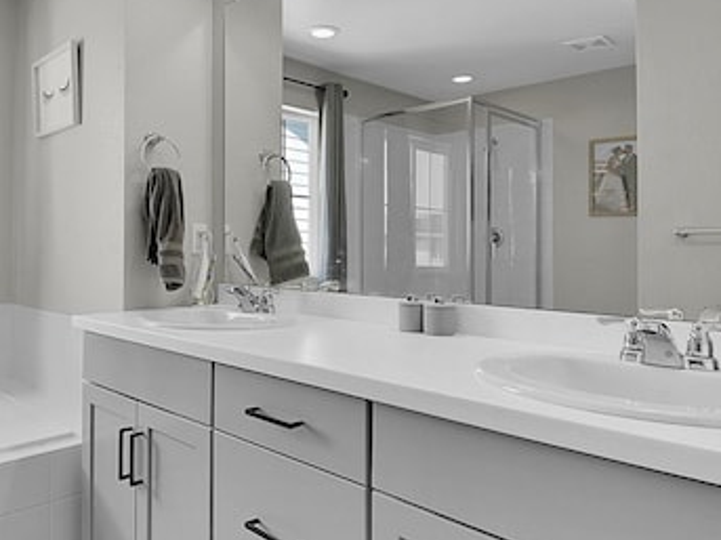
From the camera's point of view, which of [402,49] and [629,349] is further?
[402,49]

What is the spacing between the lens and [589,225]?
5.00 ft

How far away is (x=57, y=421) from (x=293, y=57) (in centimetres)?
159

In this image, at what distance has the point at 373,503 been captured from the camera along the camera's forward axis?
1.14 meters

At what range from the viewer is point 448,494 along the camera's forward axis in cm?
104

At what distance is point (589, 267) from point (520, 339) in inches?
9.6

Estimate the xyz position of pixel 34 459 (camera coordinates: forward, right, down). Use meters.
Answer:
(1.95, -1.05, 0.61)

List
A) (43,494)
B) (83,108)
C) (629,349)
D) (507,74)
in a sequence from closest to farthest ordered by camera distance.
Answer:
(629,349), (507,74), (43,494), (83,108)

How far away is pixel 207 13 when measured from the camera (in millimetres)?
2382

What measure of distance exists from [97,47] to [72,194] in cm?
59

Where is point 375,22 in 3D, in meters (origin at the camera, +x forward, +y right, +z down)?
(1.90, 0.04, -0.75)

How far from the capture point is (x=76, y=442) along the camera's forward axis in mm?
2080

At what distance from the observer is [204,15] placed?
2.38 m

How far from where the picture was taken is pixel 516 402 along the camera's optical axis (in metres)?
0.98

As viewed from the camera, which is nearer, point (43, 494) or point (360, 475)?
point (360, 475)

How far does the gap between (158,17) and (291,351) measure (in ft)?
4.94

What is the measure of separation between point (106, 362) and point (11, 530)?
62cm

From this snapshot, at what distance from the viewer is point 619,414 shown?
3.01ft

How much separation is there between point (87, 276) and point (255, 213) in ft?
2.35

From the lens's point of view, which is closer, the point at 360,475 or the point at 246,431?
the point at 360,475

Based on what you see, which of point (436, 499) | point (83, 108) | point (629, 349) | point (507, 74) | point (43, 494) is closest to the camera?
point (436, 499)

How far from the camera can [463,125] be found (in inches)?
67.5

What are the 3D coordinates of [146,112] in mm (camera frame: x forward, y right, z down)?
(2191, -776, -569)
